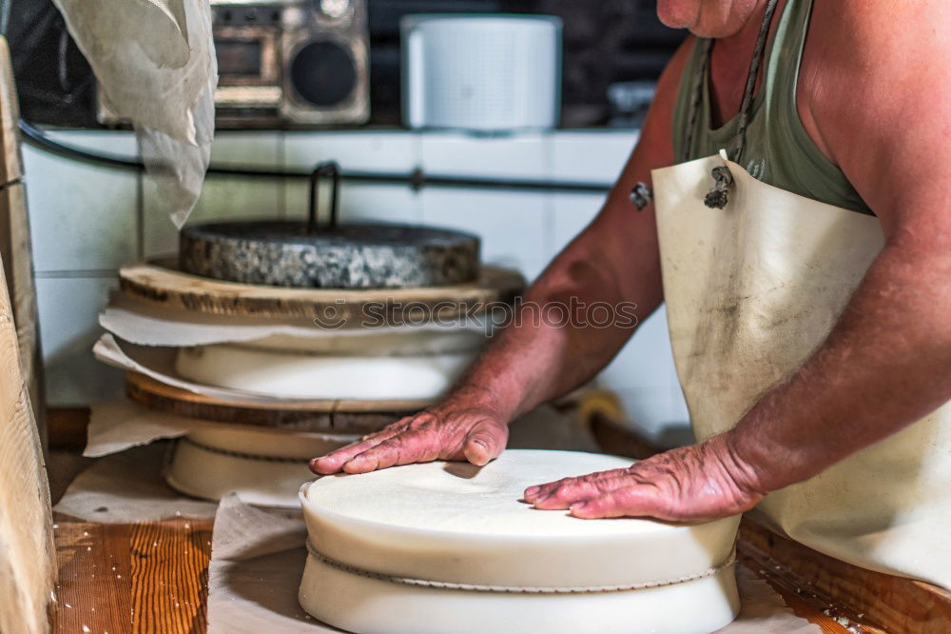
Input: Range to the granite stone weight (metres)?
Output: 1.83
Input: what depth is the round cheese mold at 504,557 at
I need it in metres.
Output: 1.40
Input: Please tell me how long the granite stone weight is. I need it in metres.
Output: 0.36
